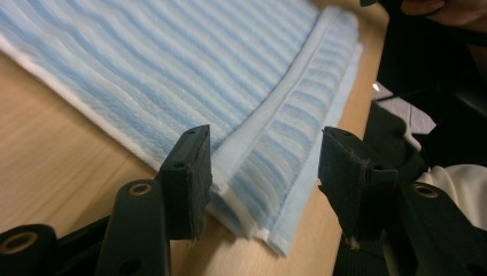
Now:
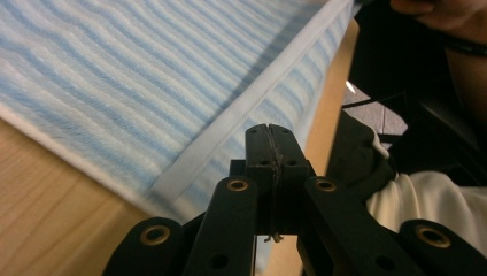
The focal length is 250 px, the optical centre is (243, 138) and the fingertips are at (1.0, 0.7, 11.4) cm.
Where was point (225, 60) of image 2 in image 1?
[255, 49]
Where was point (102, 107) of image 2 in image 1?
[138, 83]
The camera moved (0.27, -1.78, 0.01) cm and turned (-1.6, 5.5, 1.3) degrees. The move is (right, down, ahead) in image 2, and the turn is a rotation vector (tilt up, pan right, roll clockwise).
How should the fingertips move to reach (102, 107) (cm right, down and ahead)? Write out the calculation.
In image 1: (138, 83)
Lens distortion: small
With the camera's turn undone = (138, 83) rotated by (1.6, -5.5, -1.3) degrees = (106, 76)
Disparity in y = 76 - 107 = -31 px
Pixels from centre = 76 - 138 = -62 px
Depth = (focal length * move down - pixels from centre * move ahead) / disparity = (250 * (-1.78) - (-62) * 0.01) / (-31) = (-445 - (-0.62)) / (-31) = -444.38 / (-31) = 14.3 cm
Right of the camera = (x - centre x) * depth / focal length = (102 - 243) * 14.3 / 250 = -8.1 cm
Down from the camera = (y - centre y) * depth / focal length = (107 - 138) * 14.3 / 250 = -1.8 cm
Offset = (right, down, depth) - fingertips = (-8.1, -1.8, 14.3) - (1.0, 0.7, 11.4) = (-9.1, -2.5, 2.9) cm
Between the fingers? no
